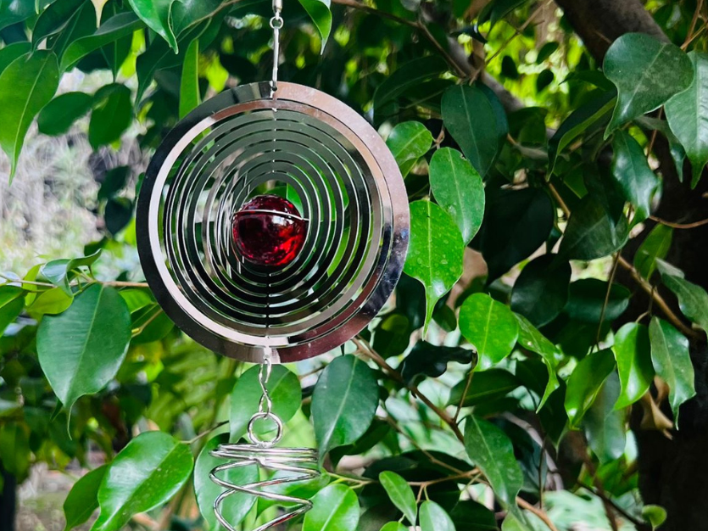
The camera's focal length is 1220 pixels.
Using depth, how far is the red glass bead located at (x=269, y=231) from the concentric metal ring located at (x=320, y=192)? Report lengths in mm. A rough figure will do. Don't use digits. Seventy-five millimetres
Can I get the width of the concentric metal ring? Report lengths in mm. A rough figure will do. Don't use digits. One hundred thirty-five millimetres
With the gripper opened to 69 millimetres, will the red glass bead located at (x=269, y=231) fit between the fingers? Yes
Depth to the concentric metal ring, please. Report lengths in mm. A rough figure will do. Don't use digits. Six hundred forty-three millimetres
